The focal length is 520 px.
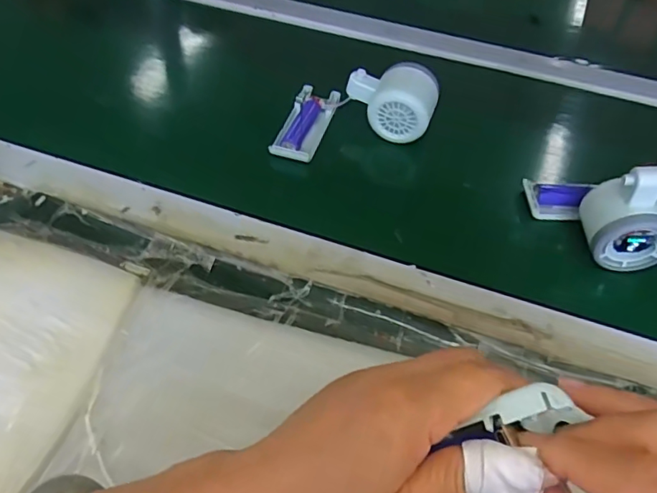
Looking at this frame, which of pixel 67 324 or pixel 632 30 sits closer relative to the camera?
pixel 67 324

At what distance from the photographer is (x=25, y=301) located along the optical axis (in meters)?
0.365

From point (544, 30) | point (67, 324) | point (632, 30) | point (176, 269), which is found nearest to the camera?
point (67, 324)

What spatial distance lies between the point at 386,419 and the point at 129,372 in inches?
8.54

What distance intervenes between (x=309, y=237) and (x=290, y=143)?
10.5 centimetres

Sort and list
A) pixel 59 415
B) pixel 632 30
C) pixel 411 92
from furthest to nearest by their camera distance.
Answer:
pixel 632 30 → pixel 411 92 → pixel 59 415

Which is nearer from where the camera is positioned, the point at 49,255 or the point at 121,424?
the point at 121,424

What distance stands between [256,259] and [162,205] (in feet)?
0.326

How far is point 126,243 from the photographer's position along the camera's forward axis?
414 millimetres

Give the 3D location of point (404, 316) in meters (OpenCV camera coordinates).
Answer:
(0.055, 0.051, 0.380)

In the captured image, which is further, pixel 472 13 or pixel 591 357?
pixel 472 13

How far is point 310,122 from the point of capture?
1.650ft

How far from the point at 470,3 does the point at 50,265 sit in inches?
40.39

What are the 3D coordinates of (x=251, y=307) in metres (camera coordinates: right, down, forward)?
(-0.056, 0.045, 0.382)

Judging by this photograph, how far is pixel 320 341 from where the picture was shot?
0.364 m

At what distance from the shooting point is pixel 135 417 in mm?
325

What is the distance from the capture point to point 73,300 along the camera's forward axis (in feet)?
1.209

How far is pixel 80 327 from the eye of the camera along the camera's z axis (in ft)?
1.177

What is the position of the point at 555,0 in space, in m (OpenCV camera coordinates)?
(0.462, -0.501, 1.065)

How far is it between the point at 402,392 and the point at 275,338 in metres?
0.182

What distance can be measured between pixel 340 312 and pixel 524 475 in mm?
211

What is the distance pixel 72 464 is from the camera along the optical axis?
1.009 ft

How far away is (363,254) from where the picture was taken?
41.4 cm
